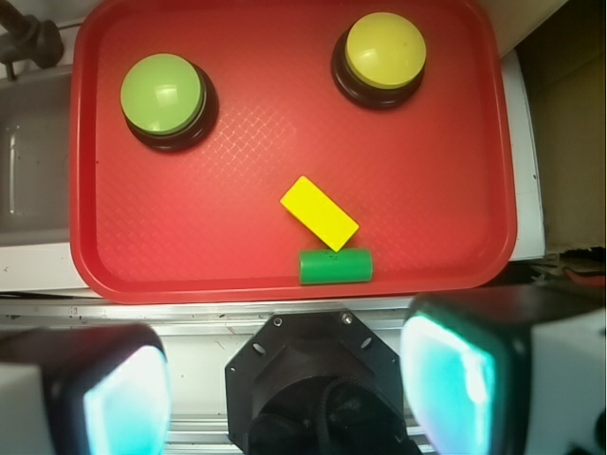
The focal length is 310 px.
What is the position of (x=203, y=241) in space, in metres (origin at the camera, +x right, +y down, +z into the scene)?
(-0.077, 0.008, 0.284)

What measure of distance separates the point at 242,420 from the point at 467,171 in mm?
304

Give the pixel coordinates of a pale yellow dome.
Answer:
[384, 52]

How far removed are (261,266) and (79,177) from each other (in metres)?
0.185

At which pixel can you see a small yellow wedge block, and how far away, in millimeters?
[320, 213], 262 millimeters

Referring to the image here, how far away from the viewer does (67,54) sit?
0.290 m

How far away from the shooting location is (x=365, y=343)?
0.267 metres

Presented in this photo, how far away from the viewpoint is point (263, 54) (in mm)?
290

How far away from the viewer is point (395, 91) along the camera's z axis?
269 millimetres

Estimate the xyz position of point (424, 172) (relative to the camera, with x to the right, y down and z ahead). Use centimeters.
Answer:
(12.7, -5.5, 28.8)

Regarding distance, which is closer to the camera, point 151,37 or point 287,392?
point 287,392

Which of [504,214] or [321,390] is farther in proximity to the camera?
[504,214]

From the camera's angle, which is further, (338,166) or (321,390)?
(338,166)

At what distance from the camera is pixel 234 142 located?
0.942 ft

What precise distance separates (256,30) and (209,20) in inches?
1.88

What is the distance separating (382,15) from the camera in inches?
10.26

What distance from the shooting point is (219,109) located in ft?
0.944

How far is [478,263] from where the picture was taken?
0.283 m

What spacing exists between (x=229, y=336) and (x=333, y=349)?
94mm
